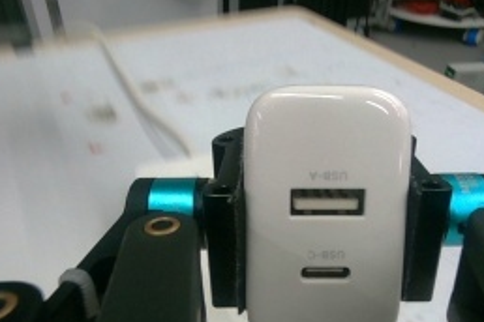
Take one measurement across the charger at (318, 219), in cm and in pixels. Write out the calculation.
True size ≈ 3.3 cm
Edge pixels: (246, 219), (404, 219)
Apparent size = 404 − 246 = 158 px
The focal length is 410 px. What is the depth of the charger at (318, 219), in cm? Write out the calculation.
Depth = focal length × true size / apparent size = 410 × 3.3 / 158 = 8.6 cm
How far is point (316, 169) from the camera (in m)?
0.085
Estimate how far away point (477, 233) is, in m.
0.072
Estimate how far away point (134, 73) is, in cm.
44.3
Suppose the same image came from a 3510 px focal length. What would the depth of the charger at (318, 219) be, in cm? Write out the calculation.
Depth = focal length × true size / apparent size = 3510 × 3.3 / 158 = 73.3 cm
